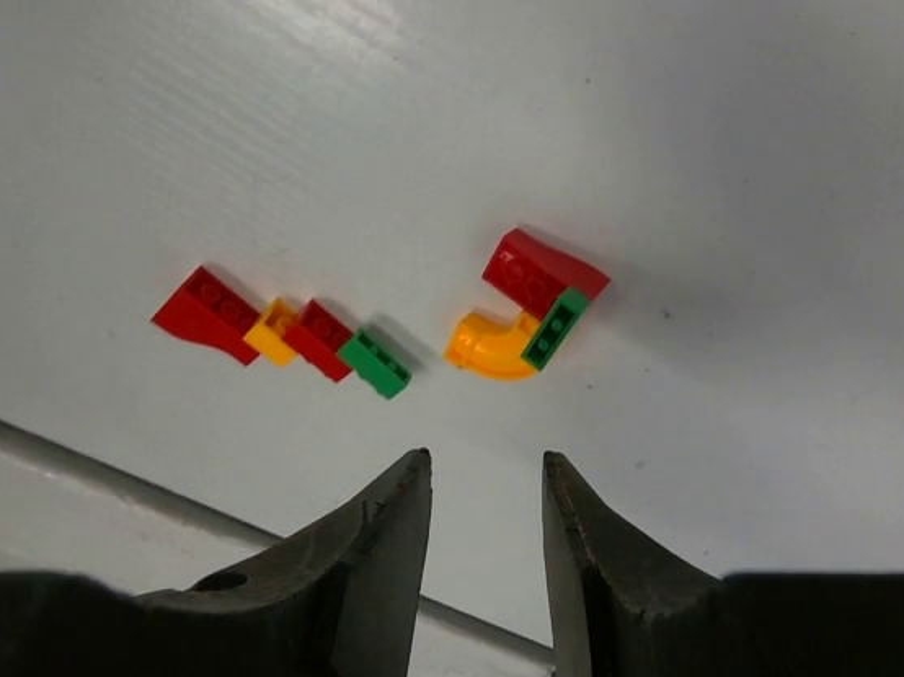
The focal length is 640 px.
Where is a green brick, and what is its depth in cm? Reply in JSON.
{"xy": [361, 351], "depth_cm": 20.7}
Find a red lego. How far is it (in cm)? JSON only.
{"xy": [203, 314], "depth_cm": 20.3}
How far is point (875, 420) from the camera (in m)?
0.22
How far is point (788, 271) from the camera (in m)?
0.19
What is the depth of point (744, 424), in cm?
23.1
